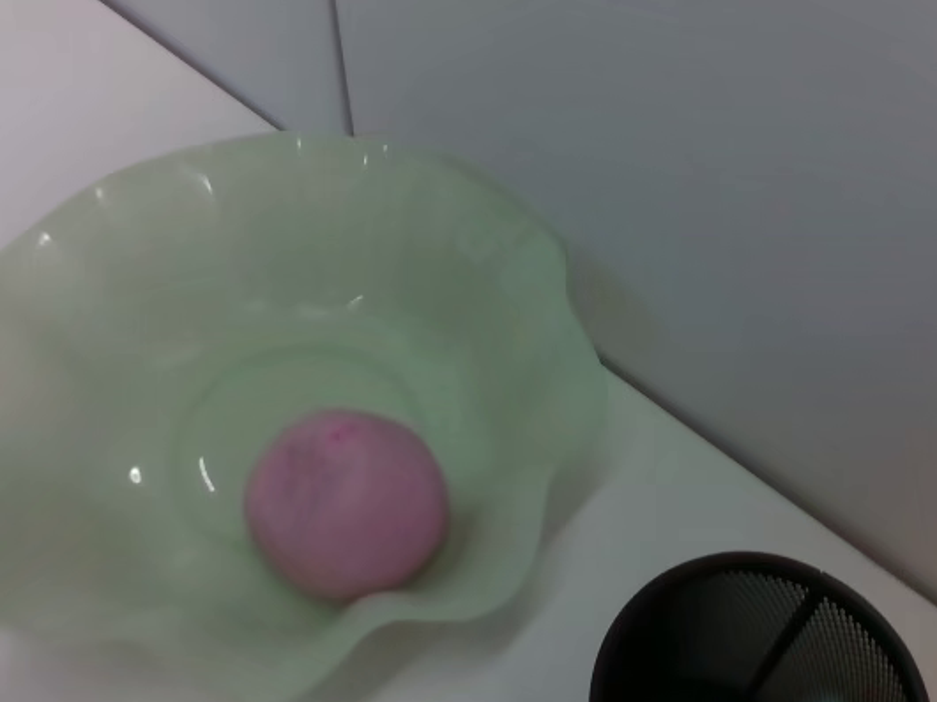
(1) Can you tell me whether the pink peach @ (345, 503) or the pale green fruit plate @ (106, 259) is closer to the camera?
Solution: pink peach
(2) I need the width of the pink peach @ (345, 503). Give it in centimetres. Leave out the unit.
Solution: 6.6
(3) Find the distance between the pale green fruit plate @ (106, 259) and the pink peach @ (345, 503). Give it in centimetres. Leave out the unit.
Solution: 13.9
